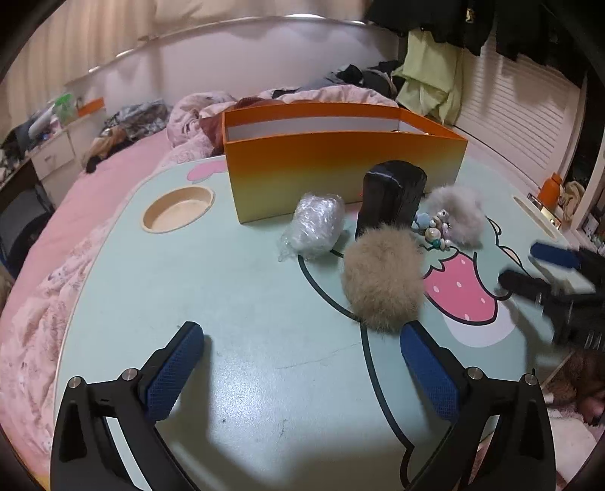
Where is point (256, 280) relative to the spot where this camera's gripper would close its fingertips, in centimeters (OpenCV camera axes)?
(-2.7, -2.0, 0.9)

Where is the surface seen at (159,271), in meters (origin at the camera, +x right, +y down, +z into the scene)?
(-0.101, 0.011, 0.144)

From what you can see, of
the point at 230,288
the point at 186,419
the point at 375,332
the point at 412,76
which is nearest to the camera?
the point at 186,419

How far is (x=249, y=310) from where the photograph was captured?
0.409ft

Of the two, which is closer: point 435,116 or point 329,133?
point 329,133

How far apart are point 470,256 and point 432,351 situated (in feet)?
0.398

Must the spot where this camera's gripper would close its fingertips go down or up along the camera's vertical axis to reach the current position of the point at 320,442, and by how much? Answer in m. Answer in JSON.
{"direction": "down", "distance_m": 0.046}

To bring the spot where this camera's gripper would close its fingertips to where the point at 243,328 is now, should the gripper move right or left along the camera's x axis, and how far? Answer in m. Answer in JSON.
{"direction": "left", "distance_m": 0.031}

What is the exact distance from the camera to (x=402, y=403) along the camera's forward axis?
86 millimetres

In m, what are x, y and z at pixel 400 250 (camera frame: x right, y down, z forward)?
(0.051, -0.003, 0.113)

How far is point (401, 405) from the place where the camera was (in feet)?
0.282

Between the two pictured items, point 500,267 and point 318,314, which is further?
point 500,267

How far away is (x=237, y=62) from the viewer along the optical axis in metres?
0.927

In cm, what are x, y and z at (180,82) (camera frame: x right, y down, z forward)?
(-66.2, -95.1, 88.2)

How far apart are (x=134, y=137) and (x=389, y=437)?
138.7 cm

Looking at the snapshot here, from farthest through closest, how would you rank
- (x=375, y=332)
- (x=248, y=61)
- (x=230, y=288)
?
(x=248, y=61), (x=230, y=288), (x=375, y=332)

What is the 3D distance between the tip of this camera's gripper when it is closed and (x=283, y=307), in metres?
0.012

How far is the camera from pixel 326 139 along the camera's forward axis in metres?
0.145

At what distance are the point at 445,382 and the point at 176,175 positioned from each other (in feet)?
1.043

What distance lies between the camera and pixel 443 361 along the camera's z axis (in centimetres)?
6.9

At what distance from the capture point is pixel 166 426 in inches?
2.96

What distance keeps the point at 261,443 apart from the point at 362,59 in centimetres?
149.9

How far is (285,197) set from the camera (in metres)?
0.172

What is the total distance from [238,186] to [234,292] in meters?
0.073

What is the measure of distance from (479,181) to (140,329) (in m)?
0.416

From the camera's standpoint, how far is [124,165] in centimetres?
61.2

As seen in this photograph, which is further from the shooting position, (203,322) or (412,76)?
(412,76)
